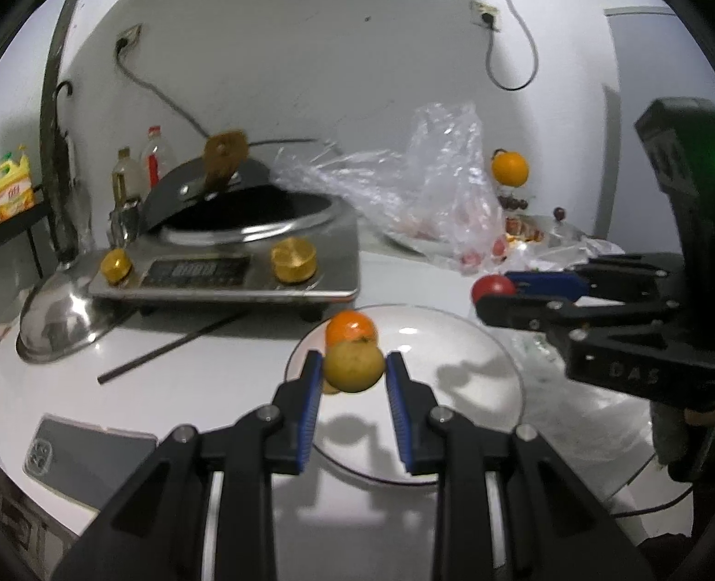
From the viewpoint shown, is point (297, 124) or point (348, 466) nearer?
point (348, 466)

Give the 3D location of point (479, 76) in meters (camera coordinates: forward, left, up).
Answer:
(0.532, -0.325, 0.563)

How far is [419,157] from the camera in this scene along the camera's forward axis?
350mm

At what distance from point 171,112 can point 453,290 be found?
2.468 feet

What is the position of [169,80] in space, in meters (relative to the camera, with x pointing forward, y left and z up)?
(0.442, 0.472, 0.532)

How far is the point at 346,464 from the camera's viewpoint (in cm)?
13.3

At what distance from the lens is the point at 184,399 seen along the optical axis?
193 millimetres

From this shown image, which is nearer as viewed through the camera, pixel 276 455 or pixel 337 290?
pixel 276 455

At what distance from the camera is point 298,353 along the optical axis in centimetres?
21.0

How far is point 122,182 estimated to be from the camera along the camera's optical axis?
47.1cm

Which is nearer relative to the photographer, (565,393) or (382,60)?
(565,393)

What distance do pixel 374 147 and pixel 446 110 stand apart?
0.225 m

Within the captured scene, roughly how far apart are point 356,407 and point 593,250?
409 millimetres

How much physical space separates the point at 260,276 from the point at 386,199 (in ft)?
0.901

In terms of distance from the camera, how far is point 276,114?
0.547 meters

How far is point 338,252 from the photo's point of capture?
270 mm

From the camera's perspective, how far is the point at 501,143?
626 mm

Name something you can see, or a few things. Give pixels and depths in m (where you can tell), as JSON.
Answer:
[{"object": "black stick", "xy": [170, 347], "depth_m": 0.245}, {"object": "yellow-brown fruit", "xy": [354, 366], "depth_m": 0.111}, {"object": "steel lid", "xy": [59, 315]}, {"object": "phone", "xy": [87, 453]}, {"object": "white plate", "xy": [465, 343], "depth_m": 0.239}]
